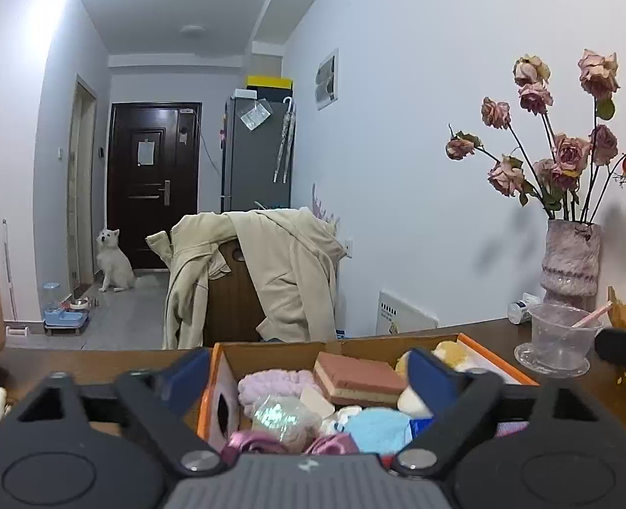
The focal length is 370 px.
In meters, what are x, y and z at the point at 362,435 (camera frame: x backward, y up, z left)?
(-0.310, -0.165, -0.046)

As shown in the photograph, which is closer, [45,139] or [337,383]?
[337,383]

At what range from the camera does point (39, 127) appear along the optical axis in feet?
6.54

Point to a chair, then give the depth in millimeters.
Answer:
[232,297], 1081 millimeters

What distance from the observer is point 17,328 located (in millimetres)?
2052

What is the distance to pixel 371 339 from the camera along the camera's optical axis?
46.8cm

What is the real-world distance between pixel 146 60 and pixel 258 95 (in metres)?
2.02

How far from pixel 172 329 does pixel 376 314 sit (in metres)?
0.96

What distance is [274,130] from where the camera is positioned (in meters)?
2.94

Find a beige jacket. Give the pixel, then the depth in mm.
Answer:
[291, 267], 1117 mm

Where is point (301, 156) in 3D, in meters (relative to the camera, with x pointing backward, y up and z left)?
(-2.797, 0.754, 0.089)

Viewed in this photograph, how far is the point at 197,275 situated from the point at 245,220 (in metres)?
0.23

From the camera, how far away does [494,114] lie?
66.1 centimetres

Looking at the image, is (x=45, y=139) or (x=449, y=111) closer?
(x=449, y=111)

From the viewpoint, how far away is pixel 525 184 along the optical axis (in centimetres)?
64.4

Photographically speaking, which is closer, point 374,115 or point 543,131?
point 543,131

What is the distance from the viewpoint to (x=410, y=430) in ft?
1.00

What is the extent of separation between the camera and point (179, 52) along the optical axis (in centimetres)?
374.6

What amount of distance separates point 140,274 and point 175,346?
3490mm

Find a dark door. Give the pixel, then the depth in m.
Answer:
(153, 182), 4.244 m
